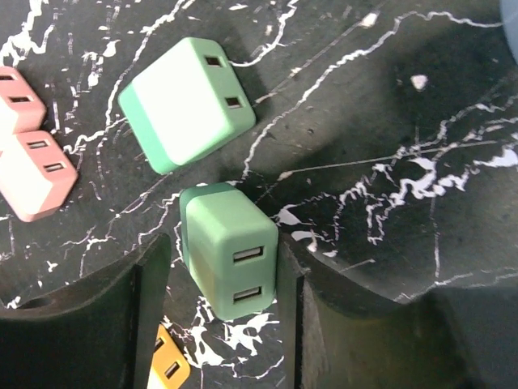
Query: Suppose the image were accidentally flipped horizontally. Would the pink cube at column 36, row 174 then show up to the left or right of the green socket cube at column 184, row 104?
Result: right
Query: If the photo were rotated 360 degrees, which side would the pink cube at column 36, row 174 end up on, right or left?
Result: left
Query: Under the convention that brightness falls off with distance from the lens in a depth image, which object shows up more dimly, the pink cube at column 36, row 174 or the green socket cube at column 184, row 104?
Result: the pink cube
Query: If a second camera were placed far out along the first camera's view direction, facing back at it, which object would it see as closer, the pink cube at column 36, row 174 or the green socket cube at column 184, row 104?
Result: the pink cube
